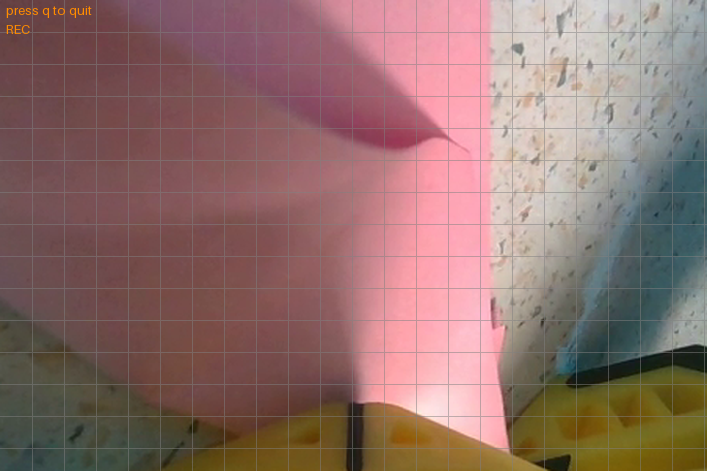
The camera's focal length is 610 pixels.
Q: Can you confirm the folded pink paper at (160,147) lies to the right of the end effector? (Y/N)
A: N
